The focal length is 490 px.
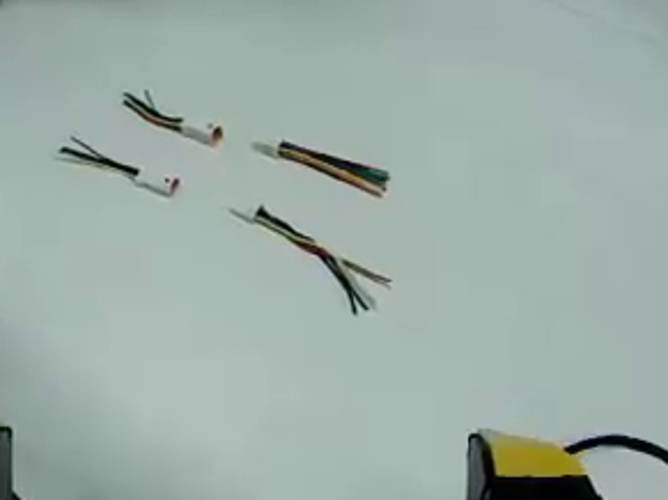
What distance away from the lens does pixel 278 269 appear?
236 mm

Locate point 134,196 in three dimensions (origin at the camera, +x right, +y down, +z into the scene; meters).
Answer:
(-0.115, -0.031, 0.260)

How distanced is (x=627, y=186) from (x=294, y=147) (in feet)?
0.725

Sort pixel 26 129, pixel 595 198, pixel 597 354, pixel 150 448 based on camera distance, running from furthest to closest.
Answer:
1. pixel 26 129
2. pixel 595 198
3. pixel 597 354
4. pixel 150 448

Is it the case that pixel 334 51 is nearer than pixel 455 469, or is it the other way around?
pixel 455 469

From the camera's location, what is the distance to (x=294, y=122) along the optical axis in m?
0.297

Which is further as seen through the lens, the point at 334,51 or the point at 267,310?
the point at 334,51

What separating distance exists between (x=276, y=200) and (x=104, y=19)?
0.980ft

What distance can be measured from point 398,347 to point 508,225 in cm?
9.6

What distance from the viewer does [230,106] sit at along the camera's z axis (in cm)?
30.6

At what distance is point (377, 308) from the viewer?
0.739 ft

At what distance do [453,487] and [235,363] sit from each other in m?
0.110

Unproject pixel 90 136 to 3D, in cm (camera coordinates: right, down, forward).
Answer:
(-16.3, -7.8, 29.1)

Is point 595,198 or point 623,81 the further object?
point 623,81

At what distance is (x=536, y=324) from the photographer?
222 mm

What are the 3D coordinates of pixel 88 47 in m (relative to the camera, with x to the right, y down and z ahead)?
(-0.213, -0.183, 0.360)

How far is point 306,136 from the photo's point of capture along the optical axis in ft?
0.951

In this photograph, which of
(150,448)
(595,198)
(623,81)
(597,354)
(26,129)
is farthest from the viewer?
(623,81)

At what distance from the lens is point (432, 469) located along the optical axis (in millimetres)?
184

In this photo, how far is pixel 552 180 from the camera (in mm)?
275

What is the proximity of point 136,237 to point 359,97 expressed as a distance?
6.74 inches

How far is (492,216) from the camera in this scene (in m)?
0.258

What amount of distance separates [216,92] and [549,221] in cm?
23.2
